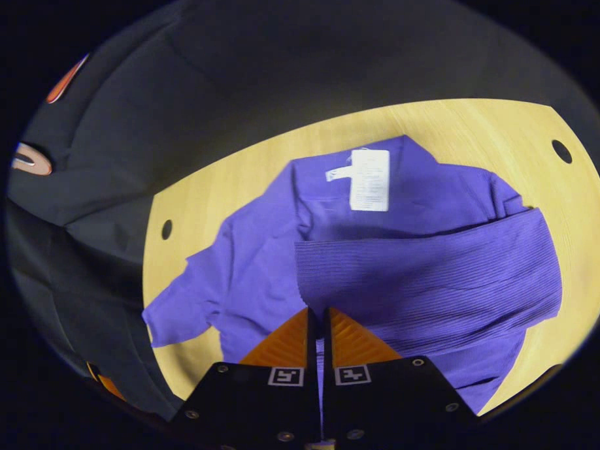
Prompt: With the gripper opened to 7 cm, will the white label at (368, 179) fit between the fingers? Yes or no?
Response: yes

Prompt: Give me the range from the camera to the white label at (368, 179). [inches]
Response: 9.7 in

